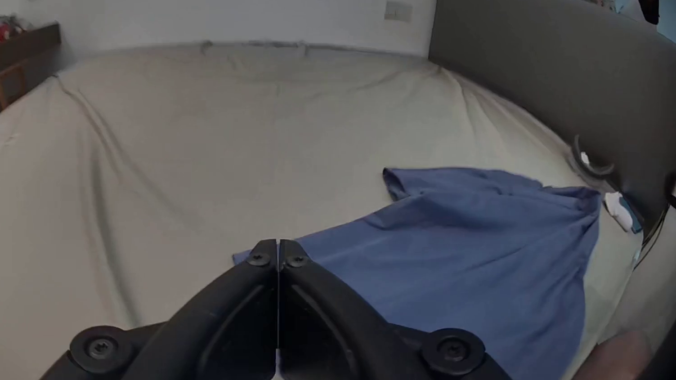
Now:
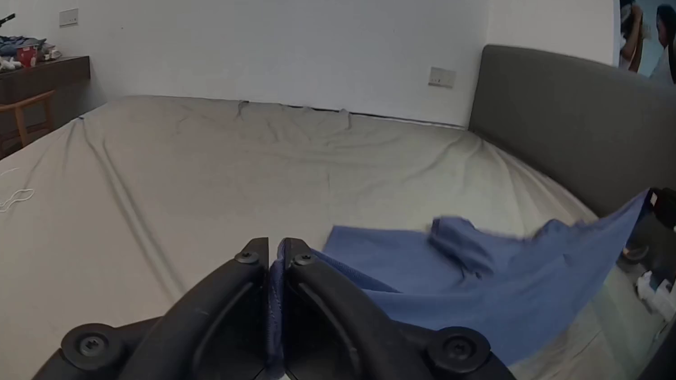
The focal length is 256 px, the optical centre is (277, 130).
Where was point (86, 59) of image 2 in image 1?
[56, 26]
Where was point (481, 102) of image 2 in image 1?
[440, 34]
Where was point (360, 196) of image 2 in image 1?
[309, 102]
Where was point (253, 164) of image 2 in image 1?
[213, 86]
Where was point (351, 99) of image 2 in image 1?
[310, 34]
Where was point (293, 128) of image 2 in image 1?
[252, 59]
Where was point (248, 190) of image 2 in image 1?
[207, 103]
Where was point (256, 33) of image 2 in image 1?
out of view
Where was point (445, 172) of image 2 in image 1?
[396, 87]
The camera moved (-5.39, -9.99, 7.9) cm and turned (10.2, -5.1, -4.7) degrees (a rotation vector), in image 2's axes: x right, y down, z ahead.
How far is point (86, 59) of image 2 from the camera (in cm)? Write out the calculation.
In image 1: (56, 26)
Lens distortion: too large to triangulate
Depth ≈ 118.5 cm
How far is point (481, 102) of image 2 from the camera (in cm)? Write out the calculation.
In image 1: (440, 34)
Lens distortion: too large to triangulate
Depth ≈ 110.9 cm
